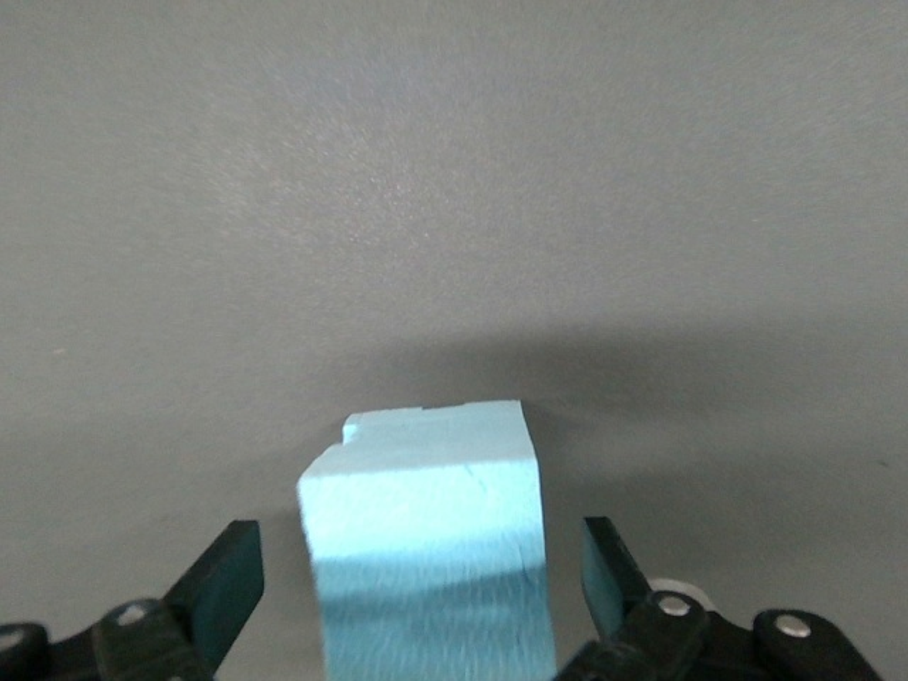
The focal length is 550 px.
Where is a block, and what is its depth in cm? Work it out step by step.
Location: (420, 510)
Opposite edges: (311, 559), (543, 538)
Span in the image = sqrt((543 - 311)^2 + (559 - 538)^2) = 233 px
Real span: about 5.5 cm
Depth = focal length * real span / span in the image = 550 * 5.5 / 233 = 13.0 cm
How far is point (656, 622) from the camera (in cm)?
10.1
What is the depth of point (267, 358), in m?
0.186
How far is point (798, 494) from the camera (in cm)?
18.7
